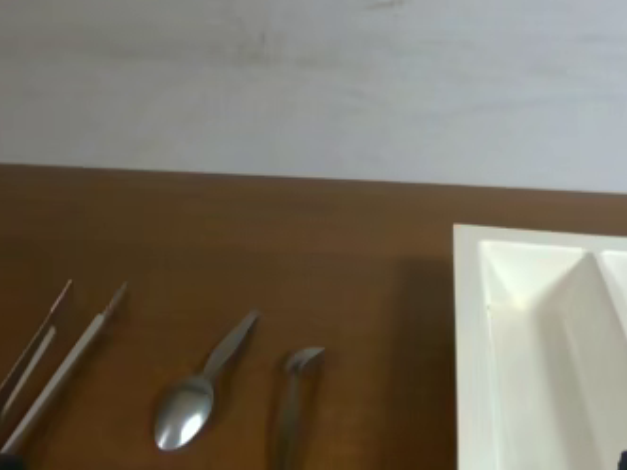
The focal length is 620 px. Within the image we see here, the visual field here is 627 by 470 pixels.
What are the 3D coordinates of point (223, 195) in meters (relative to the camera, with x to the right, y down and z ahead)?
(-0.086, -0.037, 0.596)

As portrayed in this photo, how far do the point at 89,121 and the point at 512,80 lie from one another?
0.42 m

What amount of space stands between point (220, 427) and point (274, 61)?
0.36 metres

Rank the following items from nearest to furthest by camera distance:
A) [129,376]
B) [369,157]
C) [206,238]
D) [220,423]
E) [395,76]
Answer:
[220,423], [129,376], [206,238], [395,76], [369,157]

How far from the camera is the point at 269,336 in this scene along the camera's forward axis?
1.321 ft

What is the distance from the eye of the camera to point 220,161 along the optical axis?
634mm

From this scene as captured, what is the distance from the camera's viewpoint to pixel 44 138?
651mm

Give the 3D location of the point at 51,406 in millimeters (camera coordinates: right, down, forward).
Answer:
(-150, 99, 349)

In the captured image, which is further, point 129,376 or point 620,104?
point 620,104

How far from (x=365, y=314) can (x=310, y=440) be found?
121 millimetres

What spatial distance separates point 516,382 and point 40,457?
27.0 cm

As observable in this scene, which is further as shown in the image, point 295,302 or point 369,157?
point 369,157

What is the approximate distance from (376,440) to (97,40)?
0.47 meters

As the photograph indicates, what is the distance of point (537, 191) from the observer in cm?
59.4

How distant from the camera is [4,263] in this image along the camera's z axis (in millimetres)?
489

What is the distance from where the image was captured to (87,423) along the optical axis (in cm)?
33.6

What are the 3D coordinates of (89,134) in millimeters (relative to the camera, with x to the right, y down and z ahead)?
(-230, -102, 642)

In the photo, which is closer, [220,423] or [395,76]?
[220,423]

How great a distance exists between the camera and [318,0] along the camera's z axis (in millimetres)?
551

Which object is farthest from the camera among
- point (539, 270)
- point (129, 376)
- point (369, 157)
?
point (369, 157)

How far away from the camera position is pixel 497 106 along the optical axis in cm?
56.9

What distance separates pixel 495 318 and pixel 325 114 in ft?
0.90

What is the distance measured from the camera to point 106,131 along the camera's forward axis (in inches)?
25.08
